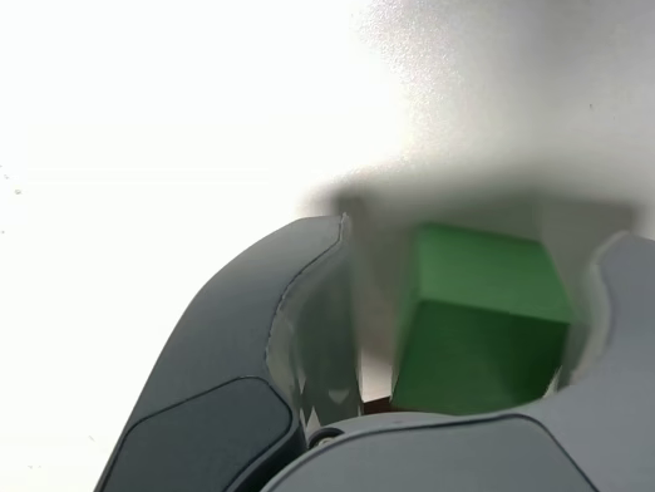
Estimate how far from the lens the surface at (x=452, y=138) is. No need to be exact.
=> about 137 millimeters
i need the depth for the surface at (x=437, y=272)
No need to be exact.
=> about 125 millimeters
dist the green cube at (x=479, y=320) to the surface at (x=159, y=404)? No need to be exact.
=> about 74 millimeters
Find the distance between the green cube at (x=479, y=320) and the camera. No need to be exact.
=> about 114 millimeters
how far the surface at (x=168, y=102) from the surface at (x=452, y=138)
No need to be exact.
=> about 81 millimeters
how far away is the surface at (x=541, y=215) from the camera in this shot
No need to be exact.
=> about 145 millimeters
Tell me the distance from the camera to the surface at (x=159, y=404). No need to be exact.
=> about 73 millimeters
